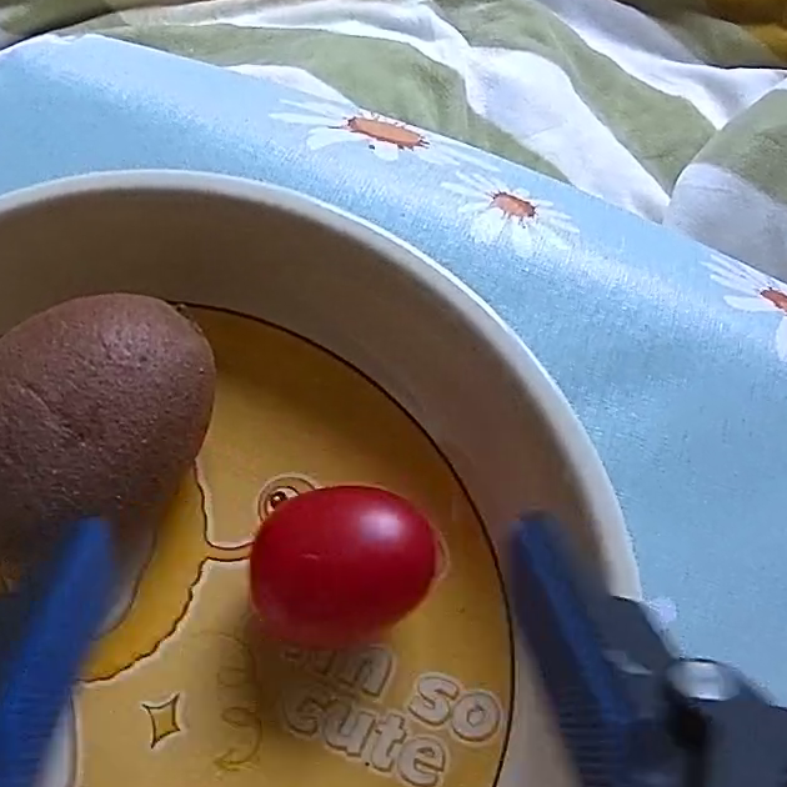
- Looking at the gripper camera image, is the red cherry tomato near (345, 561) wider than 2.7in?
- no
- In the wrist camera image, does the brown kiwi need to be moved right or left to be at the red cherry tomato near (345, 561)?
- right
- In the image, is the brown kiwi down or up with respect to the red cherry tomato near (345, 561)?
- up
